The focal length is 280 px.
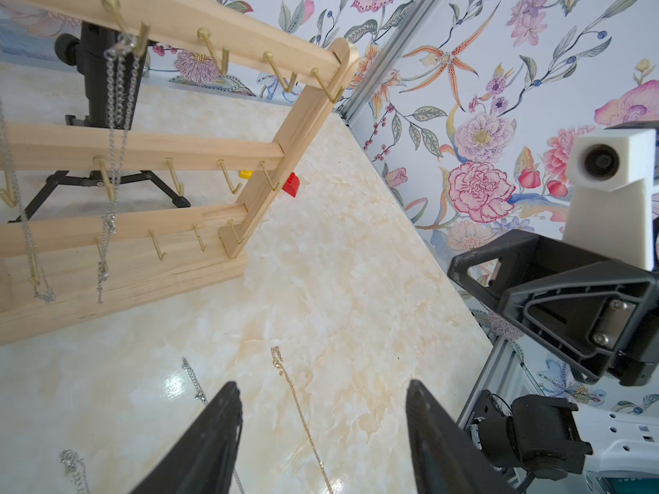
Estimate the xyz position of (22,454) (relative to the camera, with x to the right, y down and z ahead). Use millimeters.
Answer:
(-232, 146, 208)

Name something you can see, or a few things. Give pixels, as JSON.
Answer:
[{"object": "red block", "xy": [290, 183]}]

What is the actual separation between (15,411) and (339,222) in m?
0.469

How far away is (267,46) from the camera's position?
0.163 metres

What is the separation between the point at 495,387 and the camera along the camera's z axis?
1.955ft

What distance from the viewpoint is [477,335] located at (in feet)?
2.144

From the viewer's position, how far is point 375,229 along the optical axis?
631 millimetres

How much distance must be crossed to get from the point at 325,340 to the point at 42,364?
298 millimetres

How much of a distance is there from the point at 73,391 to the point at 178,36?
280mm

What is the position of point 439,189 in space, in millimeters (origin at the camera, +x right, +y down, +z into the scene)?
(298, -148, 757)

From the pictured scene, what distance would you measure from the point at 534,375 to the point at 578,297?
709mm

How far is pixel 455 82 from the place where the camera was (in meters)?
0.678

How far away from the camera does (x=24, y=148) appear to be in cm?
14.4

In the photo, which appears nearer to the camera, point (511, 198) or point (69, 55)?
point (69, 55)

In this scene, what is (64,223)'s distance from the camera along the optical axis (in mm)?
211

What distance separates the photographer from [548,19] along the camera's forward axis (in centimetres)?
54.7

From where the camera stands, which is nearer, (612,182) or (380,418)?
(612,182)
